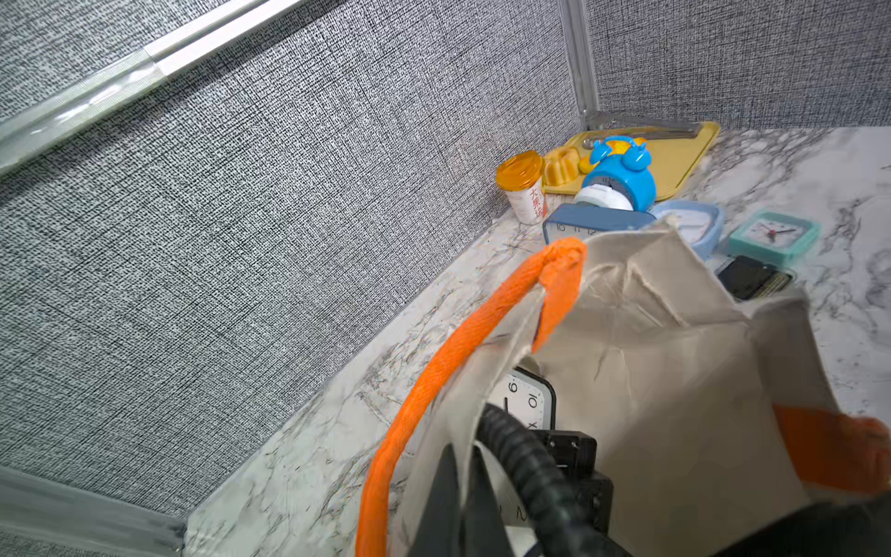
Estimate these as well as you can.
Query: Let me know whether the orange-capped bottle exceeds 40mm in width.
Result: Yes.
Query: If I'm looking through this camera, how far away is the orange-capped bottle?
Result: Approx. 577mm.
